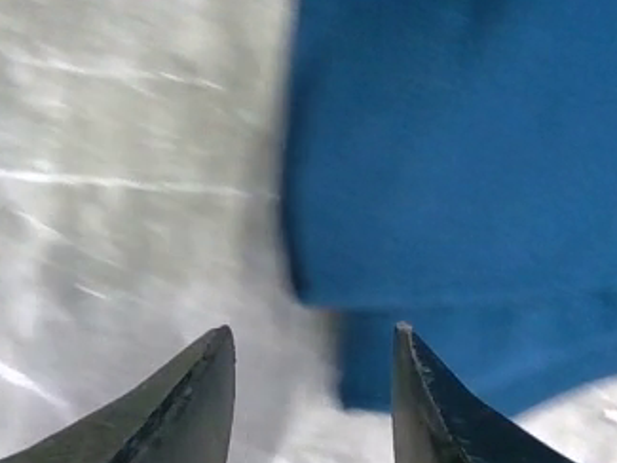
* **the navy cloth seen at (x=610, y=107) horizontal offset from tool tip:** 3 inches right.
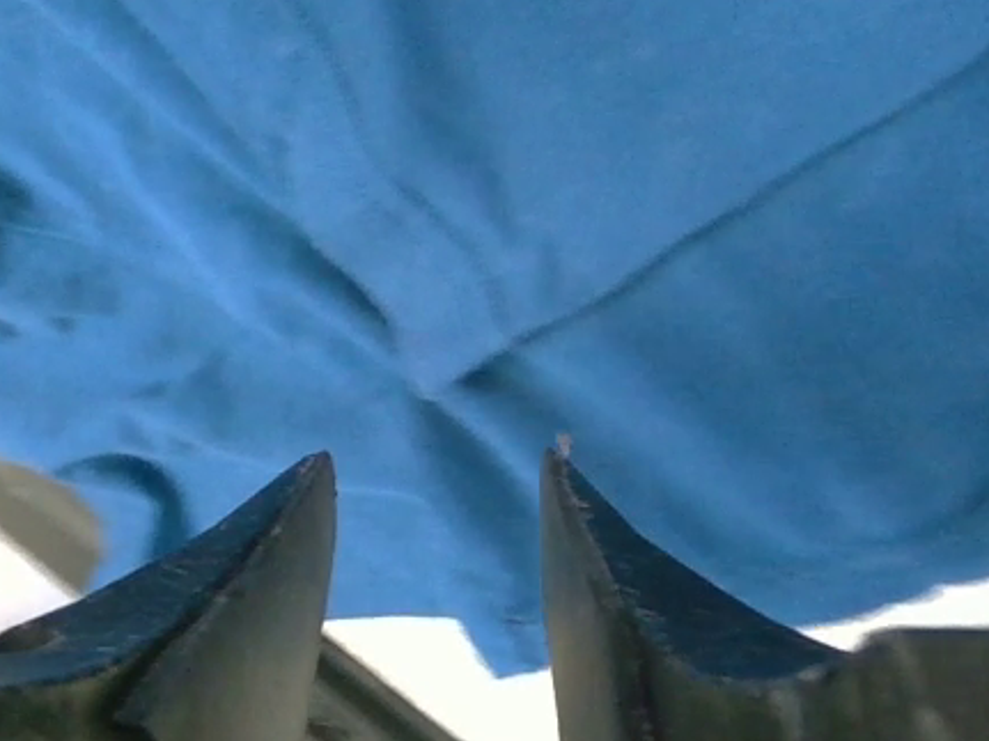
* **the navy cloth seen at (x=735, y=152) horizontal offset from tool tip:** 2 inches right.
